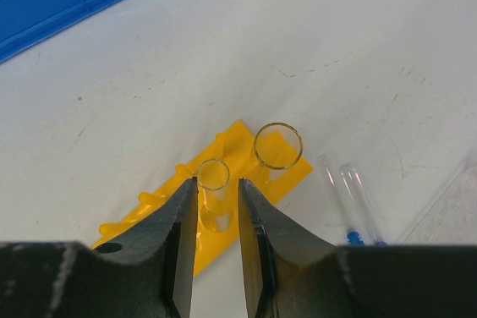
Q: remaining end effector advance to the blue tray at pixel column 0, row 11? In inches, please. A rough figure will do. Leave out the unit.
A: 8
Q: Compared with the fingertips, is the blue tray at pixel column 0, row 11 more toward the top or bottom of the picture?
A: top
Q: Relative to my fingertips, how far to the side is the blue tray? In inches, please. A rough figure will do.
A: 8 left
